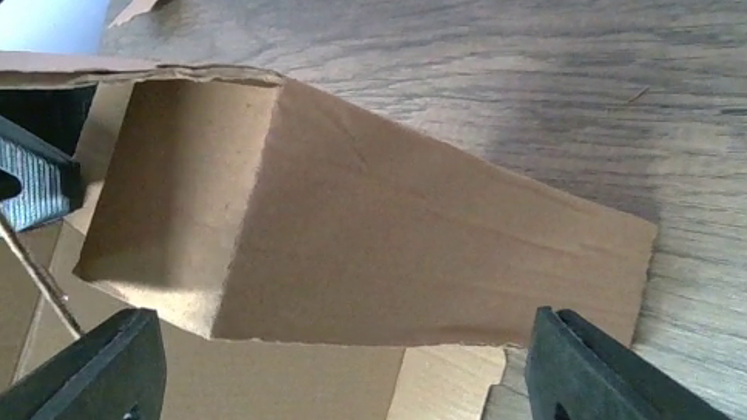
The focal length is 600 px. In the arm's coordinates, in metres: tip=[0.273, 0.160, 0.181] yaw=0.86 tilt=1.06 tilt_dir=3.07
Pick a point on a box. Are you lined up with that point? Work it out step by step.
Box: at (207, 230)
Spot straight below the gripper: (712, 342)
Gap right in the picture ≈ -0.028 m
Gap up in the picture ≈ 0.021 m
Picture right, in the arm's axes = (cos(yaw), sin(yaw)) = (cos(0.86), sin(0.86)) = (0.652, 0.758)
Picture up, in the arm's axes = (-sin(yaw), cos(yaw)) = (-0.758, 0.652)
Move = gap right × picture right + gap up × picture up = -0.028 × (0.652, 0.758) + 0.021 × (-0.758, 0.652) = (-0.034, -0.008) m
Goal = tip + move = (0.273, 0.160) + (-0.034, -0.008) = (0.239, 0.152) m
Length of the move = √((-0.034)² + (-0.008)²) = 0.035 m
Lined up (within 0.02 m)? 0.035 ≥ 0.02, so no
